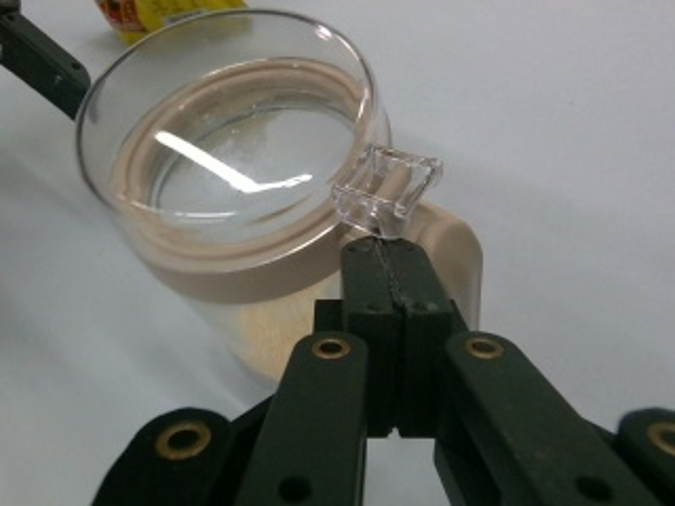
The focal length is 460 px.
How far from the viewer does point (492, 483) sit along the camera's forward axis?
6.1 cm

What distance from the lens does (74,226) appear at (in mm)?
257

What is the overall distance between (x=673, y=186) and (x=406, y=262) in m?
0.175

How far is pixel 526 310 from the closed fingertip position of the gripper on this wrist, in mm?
96

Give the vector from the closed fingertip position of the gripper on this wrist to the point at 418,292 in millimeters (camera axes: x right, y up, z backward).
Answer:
(4, 0, 31)

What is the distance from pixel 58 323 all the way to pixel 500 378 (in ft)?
0.741

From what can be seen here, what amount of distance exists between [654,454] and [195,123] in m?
0.140

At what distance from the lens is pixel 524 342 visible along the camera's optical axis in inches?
6.88

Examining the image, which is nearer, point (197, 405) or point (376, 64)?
point (197, 405)

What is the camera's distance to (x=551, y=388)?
0.061 meters

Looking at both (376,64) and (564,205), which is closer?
(564,205)

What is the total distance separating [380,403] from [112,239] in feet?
0.701

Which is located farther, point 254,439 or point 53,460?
point 53,460

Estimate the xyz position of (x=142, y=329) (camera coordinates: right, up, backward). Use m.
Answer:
(-0.090, -0.035, -0.212)

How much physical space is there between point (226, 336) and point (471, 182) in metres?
0.134

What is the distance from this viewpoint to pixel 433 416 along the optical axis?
0.077 m

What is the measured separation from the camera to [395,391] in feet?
0.258

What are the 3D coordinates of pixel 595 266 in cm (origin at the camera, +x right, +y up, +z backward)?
(10.6, -0.6, -18.6)

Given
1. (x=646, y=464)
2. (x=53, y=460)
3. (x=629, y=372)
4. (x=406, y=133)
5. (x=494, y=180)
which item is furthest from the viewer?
(x=406, y=133)

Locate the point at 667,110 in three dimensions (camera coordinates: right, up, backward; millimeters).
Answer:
(163, 70, -223)

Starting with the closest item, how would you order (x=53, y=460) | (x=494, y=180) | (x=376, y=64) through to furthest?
(x=53, y=460) < (x=494, y=180) < (x=376, y=64)

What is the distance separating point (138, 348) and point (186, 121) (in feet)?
0.372

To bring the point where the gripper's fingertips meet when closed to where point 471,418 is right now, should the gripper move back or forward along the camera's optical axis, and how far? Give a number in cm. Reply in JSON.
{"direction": "back", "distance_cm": 5.2}

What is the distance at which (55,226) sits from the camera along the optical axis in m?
0.260

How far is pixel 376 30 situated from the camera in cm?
30.5

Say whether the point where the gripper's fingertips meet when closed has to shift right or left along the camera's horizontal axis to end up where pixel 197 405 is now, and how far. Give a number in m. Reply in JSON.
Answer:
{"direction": "left", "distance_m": 0.067}

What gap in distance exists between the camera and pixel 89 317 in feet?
0.727
